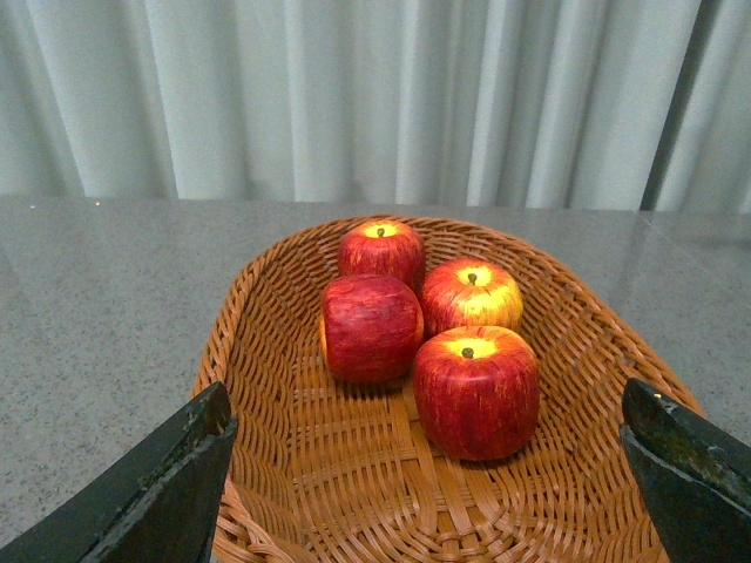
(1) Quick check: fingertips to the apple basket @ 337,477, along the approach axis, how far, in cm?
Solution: About 8.5 cm, forward only.
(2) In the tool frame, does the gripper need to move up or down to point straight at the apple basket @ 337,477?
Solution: Shift down.
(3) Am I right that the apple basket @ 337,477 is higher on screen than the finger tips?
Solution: No.
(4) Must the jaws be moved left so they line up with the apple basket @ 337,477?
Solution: Yes
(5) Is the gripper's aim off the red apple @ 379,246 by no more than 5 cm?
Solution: No
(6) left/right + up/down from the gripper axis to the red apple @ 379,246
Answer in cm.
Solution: Shift 0.5 cm left and 7.5 cm down.
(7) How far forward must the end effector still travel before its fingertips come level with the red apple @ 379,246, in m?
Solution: About 0.232 m, forward only.
